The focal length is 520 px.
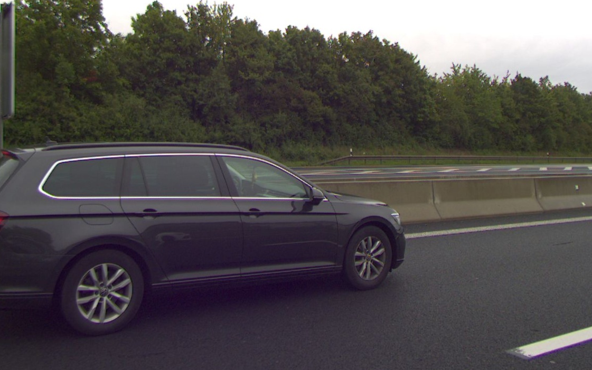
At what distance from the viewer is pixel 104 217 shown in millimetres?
3918

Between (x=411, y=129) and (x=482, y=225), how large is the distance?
166ft

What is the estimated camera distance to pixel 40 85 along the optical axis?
108 feet

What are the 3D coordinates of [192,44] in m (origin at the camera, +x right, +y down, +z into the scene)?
(-8.19, -10.69, 39.83)

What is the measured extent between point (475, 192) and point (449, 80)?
6223cm

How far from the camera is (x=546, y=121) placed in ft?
260

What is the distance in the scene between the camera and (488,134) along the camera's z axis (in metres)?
67.5

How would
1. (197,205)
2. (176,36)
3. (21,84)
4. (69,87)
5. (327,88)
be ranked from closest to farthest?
(197,205), (21,84), (69,87), (176,36), (327,88)

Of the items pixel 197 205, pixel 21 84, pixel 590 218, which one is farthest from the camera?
pixel 21 84

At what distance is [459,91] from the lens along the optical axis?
223 feet

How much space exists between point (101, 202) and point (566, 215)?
10692 mm

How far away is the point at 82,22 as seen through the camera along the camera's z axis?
36.9 meters

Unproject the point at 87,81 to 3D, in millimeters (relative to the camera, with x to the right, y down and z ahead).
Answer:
(-14466, -6877, 34432)

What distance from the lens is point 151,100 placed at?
38403 millimetres

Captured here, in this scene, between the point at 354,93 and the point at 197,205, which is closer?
the point at 197,205

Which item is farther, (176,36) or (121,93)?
(176,36)

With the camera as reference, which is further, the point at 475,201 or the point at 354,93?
the point at 354,93

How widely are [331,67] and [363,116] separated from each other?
610 cm

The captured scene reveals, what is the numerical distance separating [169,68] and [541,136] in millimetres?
57431

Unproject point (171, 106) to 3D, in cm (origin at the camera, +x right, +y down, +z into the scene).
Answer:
(-932, -562, 3783)

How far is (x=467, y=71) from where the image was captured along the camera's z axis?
7228 cm

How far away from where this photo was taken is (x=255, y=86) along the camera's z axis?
144 feet

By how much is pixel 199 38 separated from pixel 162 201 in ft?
135
